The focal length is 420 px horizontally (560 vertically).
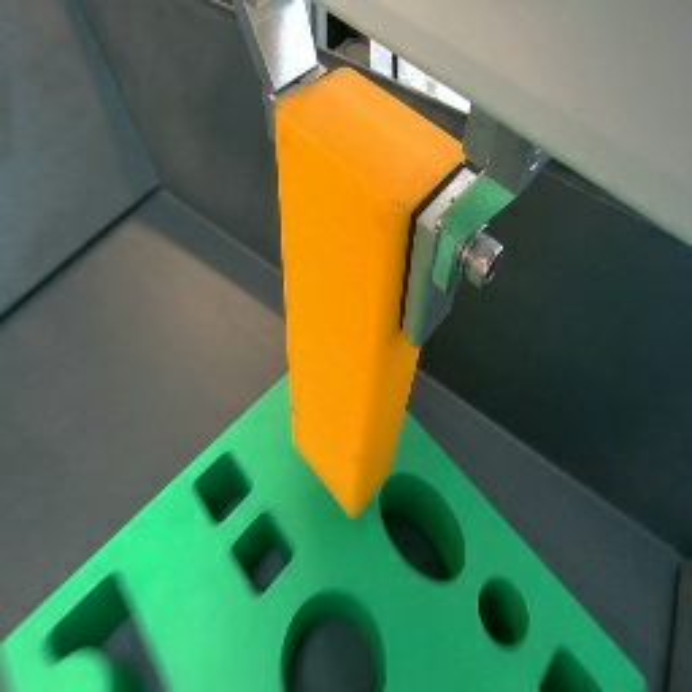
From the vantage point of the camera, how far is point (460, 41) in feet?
0.247

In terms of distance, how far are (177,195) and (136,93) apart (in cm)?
8.3

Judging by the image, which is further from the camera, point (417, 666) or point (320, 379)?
point (417, 666)

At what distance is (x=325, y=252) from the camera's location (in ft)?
0.446

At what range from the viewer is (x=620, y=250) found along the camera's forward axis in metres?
0.246

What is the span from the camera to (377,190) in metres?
0.111

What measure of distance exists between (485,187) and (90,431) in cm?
32.1

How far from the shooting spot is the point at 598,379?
0.915ft

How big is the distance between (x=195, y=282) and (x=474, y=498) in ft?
0.933

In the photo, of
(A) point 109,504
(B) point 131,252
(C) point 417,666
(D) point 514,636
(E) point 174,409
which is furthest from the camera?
(B) point 131,252

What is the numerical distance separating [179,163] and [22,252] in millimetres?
156

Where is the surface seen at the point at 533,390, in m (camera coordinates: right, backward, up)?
(0.142, -0.306, -0.024)

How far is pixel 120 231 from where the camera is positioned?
0.433 metres

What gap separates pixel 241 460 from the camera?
257mm

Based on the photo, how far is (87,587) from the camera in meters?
0.221

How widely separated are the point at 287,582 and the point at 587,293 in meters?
0.224

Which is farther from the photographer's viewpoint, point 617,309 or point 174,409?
point 174,409

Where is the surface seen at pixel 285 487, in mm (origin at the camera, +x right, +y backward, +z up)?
(-31, -250, -63)

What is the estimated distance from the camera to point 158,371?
0.347 m

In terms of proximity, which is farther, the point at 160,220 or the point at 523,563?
the point at 160,220

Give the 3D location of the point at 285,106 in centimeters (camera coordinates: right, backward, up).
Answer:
(-1.6, -12.5, 5.3)

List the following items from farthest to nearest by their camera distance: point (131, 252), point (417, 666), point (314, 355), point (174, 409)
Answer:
1. point (131, 252)
2. point (174, 409)
3. point (417, 666)
4. point (314, 355)

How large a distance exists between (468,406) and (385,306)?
23.3 centimetres
